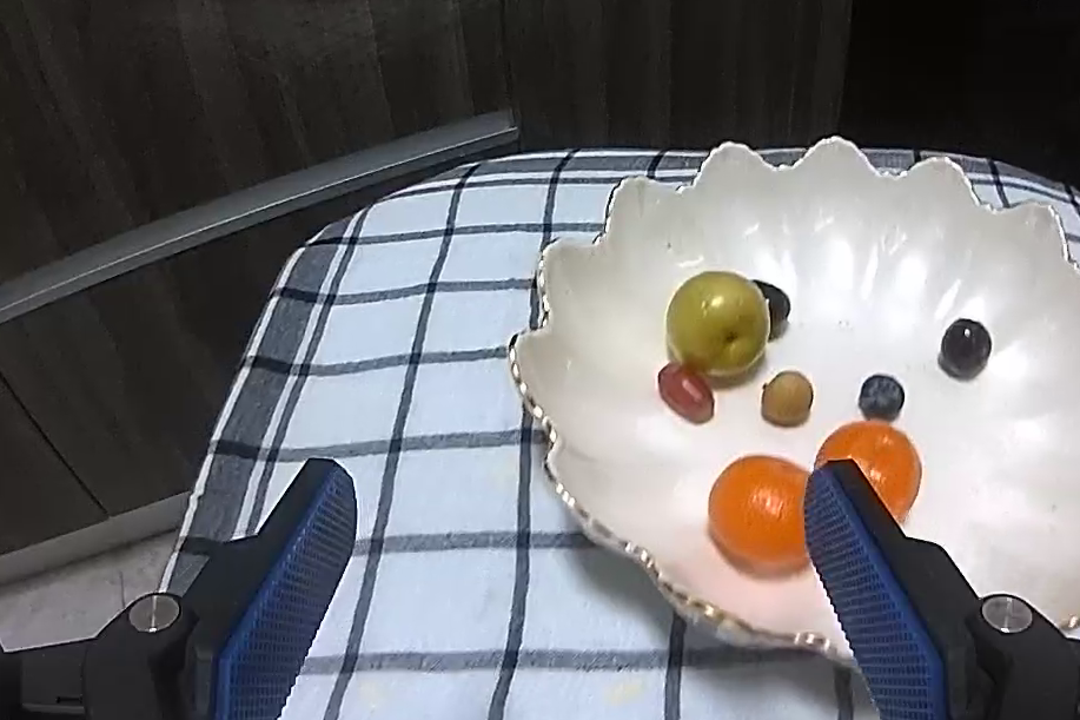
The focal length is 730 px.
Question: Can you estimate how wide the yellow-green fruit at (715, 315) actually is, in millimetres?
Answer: 47 mm

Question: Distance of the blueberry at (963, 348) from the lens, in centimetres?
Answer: 31.7 cm

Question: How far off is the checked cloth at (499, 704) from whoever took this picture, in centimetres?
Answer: 22.7 cm

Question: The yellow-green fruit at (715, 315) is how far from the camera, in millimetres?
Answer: 314 mm

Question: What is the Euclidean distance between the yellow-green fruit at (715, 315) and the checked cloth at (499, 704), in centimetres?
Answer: 18.4 cm

